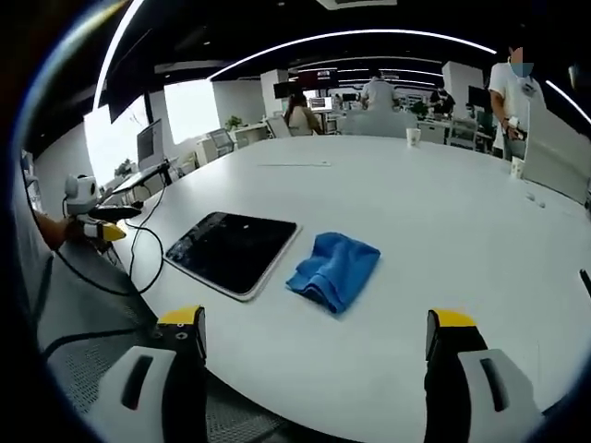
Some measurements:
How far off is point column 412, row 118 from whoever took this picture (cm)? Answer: 90.6
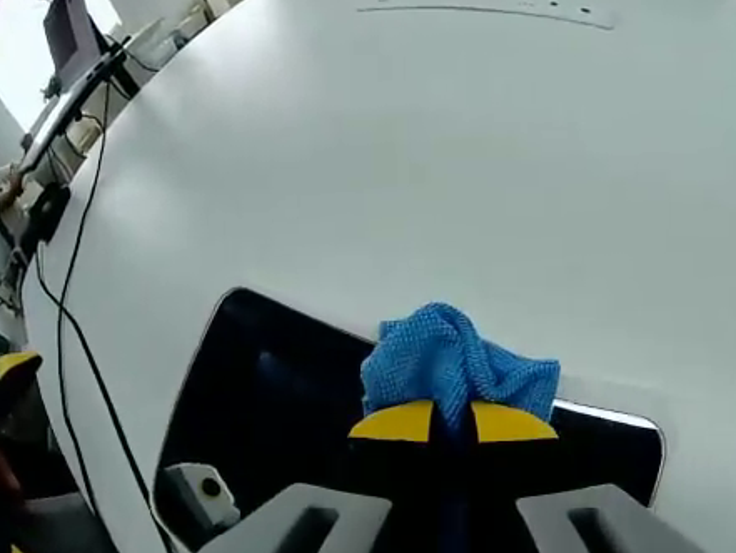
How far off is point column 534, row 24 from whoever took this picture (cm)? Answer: 23.5
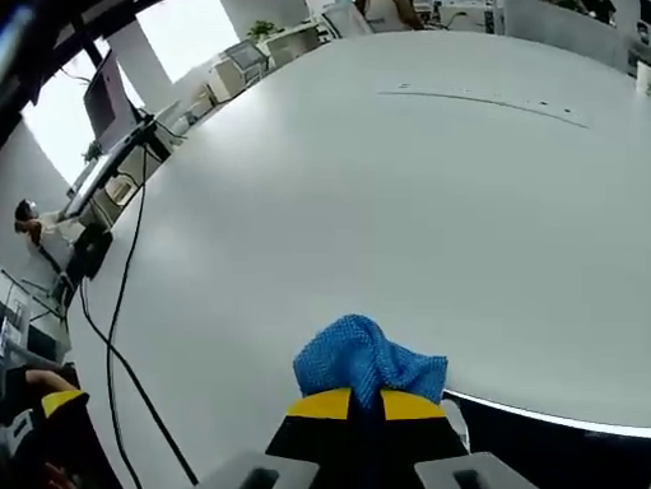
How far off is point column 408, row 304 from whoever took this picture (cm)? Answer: 14.9
